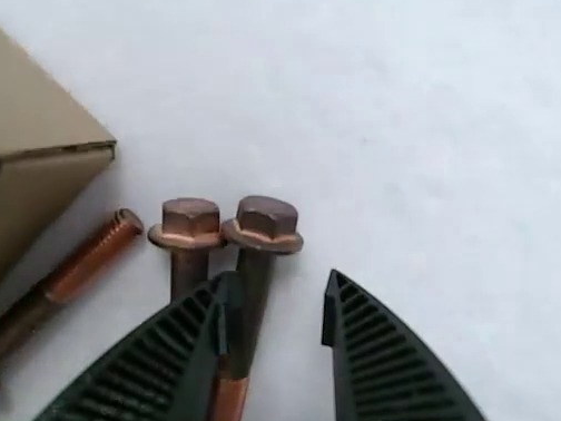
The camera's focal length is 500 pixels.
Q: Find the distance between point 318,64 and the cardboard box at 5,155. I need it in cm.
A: 8.3 centimeters
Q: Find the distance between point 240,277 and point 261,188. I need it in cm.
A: 2.9 centimeters
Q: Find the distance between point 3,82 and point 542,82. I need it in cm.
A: 13.3 centimeters
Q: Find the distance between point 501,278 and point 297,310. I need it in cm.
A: 5.8 centimeters
